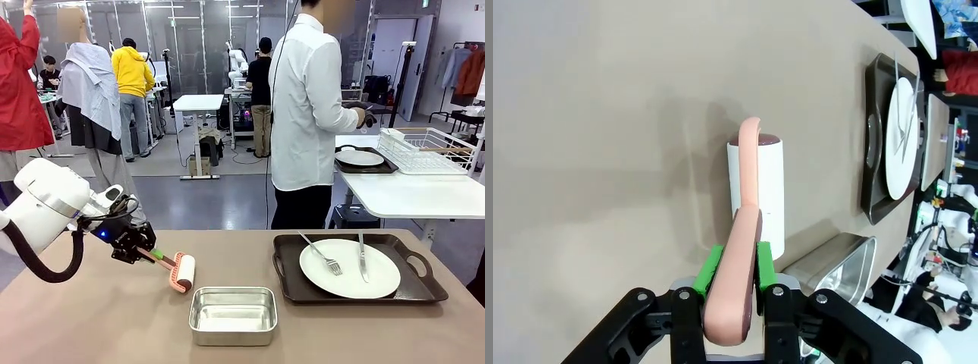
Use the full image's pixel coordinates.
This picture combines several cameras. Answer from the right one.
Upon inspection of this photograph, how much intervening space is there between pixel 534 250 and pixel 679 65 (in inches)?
6.34

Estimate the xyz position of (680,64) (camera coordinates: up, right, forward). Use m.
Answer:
(0.088, -0.039, 0.184)

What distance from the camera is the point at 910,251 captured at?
153.6 centimetres

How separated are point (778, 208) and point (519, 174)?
18.2 centimetres

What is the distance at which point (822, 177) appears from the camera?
1.093 feet

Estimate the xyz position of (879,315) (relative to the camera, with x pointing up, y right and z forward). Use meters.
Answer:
(-0.395, 0.443, 0.699)

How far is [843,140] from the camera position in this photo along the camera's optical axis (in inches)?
14.02

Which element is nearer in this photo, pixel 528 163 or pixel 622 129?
pixel 528 163

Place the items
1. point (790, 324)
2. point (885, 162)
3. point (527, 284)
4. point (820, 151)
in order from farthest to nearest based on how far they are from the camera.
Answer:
point (885, 162), point (820, 151), point (527, 284), point (790, 324)

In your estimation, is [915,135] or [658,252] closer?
[658,252]

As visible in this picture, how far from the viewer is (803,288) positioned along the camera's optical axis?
10.76 inches

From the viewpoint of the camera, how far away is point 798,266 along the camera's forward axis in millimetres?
312

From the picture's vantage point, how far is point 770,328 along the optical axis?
8.5 cm

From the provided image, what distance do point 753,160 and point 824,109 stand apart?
18.2 cm

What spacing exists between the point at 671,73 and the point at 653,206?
0.097 m

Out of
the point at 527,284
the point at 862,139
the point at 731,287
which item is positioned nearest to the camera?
the point at 731,287

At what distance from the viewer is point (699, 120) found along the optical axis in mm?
205

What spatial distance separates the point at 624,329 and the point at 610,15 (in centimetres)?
17.7

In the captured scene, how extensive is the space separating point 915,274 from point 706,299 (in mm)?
2342

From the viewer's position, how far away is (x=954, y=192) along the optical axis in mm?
1823

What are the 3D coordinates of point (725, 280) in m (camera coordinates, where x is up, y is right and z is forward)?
(-0.041, -0.004, 0.116)

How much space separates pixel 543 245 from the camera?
143 mm
